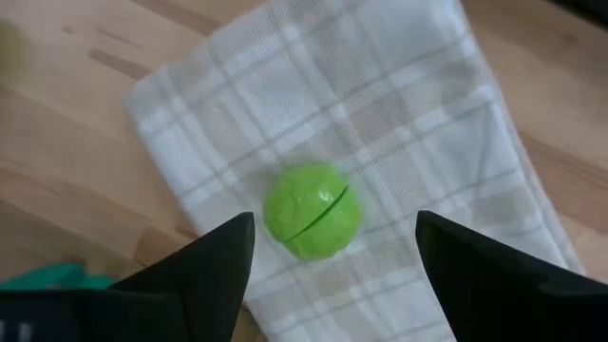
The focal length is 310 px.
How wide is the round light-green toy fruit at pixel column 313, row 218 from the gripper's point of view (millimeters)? 49 mm
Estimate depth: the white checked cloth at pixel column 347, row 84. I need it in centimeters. 16.4 cm
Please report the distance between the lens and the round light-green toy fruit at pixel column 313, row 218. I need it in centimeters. 15.0 cm
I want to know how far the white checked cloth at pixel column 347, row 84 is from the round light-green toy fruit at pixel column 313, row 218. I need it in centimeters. 7.3 cm
